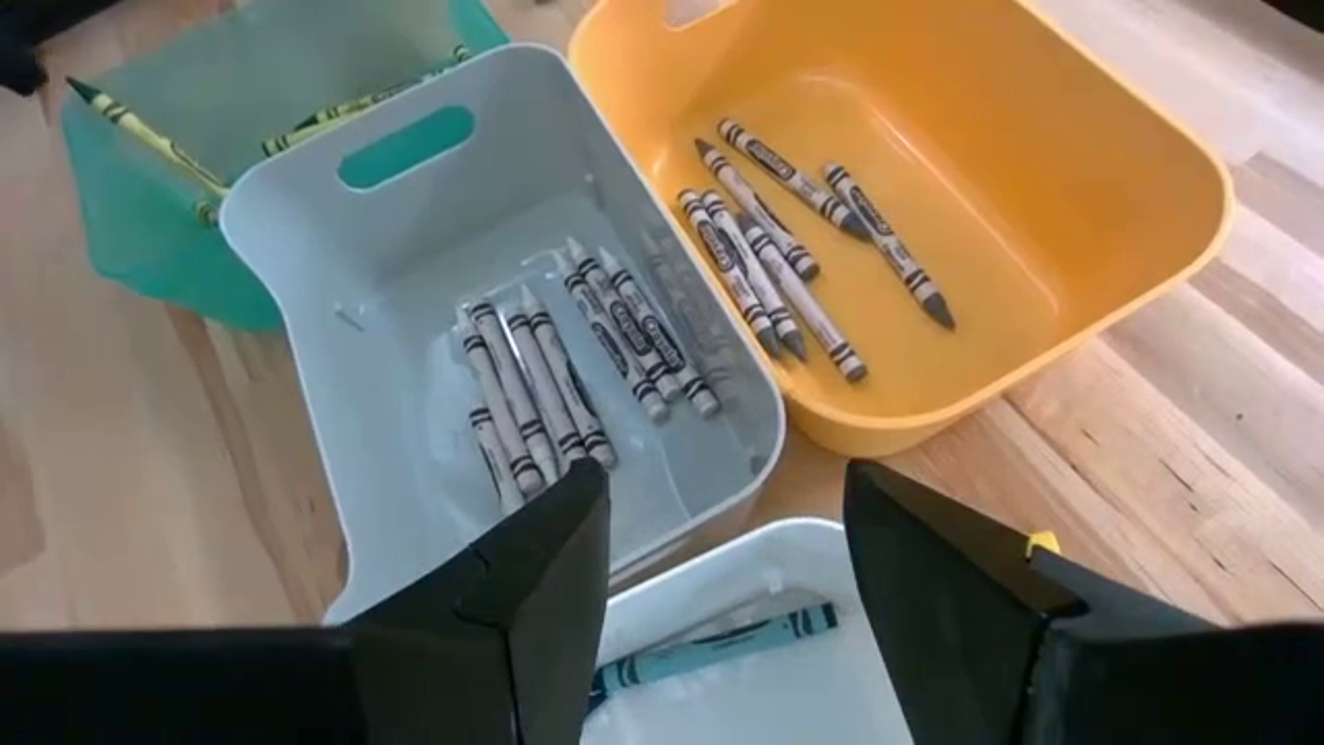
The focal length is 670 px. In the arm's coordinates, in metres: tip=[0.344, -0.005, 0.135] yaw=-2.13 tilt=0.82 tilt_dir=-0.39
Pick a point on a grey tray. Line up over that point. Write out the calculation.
Grey tray: pixel (292, 249)
Spot straight below the gripper: (772, 578)
Offset right in the picture ≈ -0.177 m
Offset up in the picture ≈ 0.125 m
Picture right, in the arm's axes = (cos(yaw), sin(yaw)) = (cos(-2.13), sin(-2.13)) = (-0.531, -0.848)
Picture up, in the arm's axes = (-sin(yaw), cos(yaw)) = (0.848, -0.531)
Move = offset right × picture right + offset up × picture up = -0.177 × (-0.531, -0.848) + 0.125 × (0.848, -0.531) = (0.200, 0.084) m
New position = tip + move = (0.344, -0.005) + (0.200, 0.084) = (0.544, 0.079) m
Distance to move = √(0.200² + 0.084²) = 0.217 m
Lined up before the move (within 0.02 m)? 0.217 ≥ 0.02, so no
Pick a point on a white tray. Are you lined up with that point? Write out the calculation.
White tray: pixel (714, 590)
Spot straight below the gripper: (772, 578)
Offset right in the picture ≈ -0.017 m
Offset up in the picture ≈ -0.003 m
Picture right, in the arm's axes = (cos(yaw), sin(yaw)) = (cos(-2.13), sin(-2.13)) = (-0.531, -0.848)
Picture up, in the arm's axes = (-sin(yaw), cos(yaw)) = (0.848, -0.531)
Move = offset right × picture right + offset up × picture up = -0.017 × (-0.531, -0.848) + (-0.003) × (0.848, -0.531) = (0.006, 0.016) m
New position = tip + move = (0.344, -0.005) + (0.006, 0.016) = (0.350, 0.011) m
Distance to move = √(0.006² + 0.016²) = 0.017 m
Lined up (within 0.02 m)? 0.017 < 0.02, so yes
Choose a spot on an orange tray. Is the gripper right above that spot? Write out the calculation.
Orange tray: pixel (1159, 230)
Spot straight below the gripper: (772, 578)
Offset right in the picture ≈ 0.128 m
Offset up in the picture ≈ 0.099 m
Picture right, in the arm's axes = (cos(yaw), sin(yaw)) = (cos(-2.13), sin(-2.13)) = (-0.531, -0.848)
Picture up, in the arm's axes = (-sin(yaw), cos(yaw)) = (0.848, -0.531)
Move = offset right × picture right + offset up × picture up = 0.128 × (-0.531, -0.848) + 0.099 × (0.848, -0.531) = (0.016, -0.161) m
New position = tip + move = (0.344, -0.005) + (0.016, -0.161) = (0.360, -0.166) m
Distance to move = √(0.016² + (-0.161)²) = 0.162 m
Lined up (within 0.02 m)? 0.162 ≥ 0.02, so no
